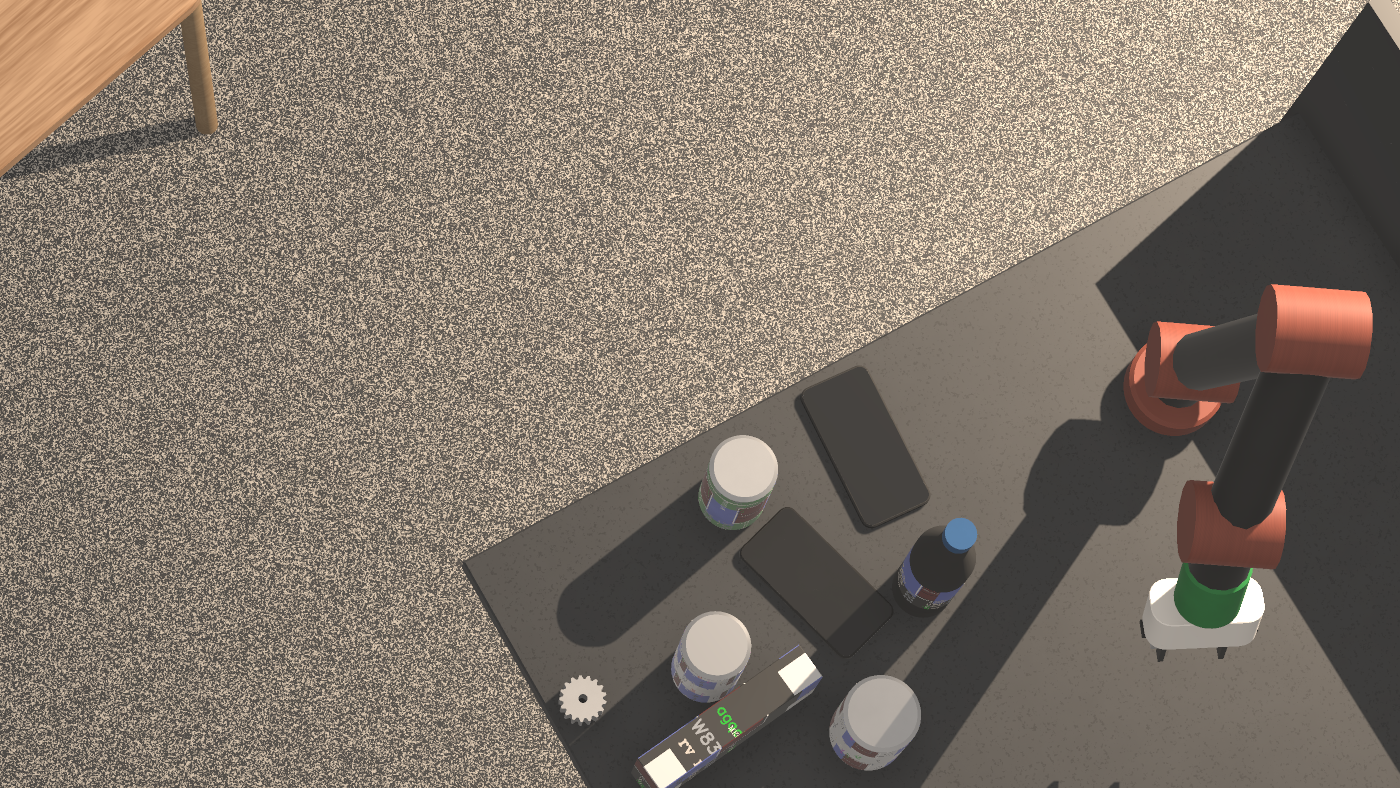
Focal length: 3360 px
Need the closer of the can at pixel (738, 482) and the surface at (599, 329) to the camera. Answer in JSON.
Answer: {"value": "can at pixel (738, 482)"}
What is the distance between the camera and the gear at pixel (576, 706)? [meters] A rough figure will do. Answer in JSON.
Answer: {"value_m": 3.2}
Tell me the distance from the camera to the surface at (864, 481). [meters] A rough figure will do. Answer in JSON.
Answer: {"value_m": 3.3}
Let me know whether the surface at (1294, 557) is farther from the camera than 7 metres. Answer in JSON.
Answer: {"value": false}
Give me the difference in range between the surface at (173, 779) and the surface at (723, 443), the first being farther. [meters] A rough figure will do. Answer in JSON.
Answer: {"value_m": 0.9}
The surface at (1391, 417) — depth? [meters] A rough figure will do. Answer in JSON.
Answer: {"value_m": 3.4}
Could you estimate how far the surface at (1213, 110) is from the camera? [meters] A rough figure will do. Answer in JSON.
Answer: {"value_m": 4.5}
